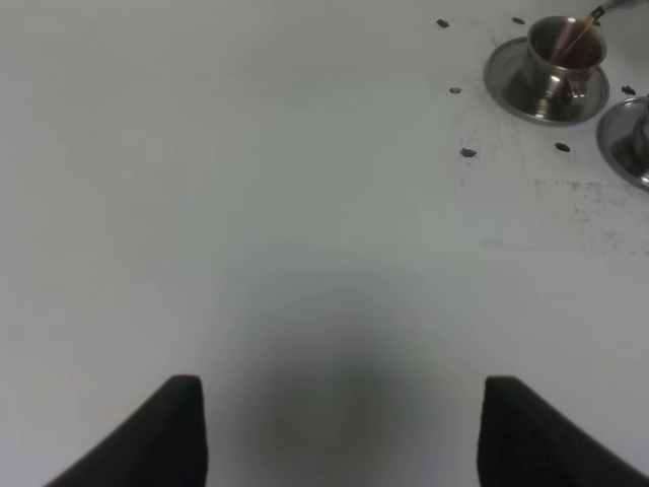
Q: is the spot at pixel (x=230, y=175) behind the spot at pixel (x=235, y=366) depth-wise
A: Yes.
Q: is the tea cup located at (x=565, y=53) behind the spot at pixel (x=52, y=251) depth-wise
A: Yes.
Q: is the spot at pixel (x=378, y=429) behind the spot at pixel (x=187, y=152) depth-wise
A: No.
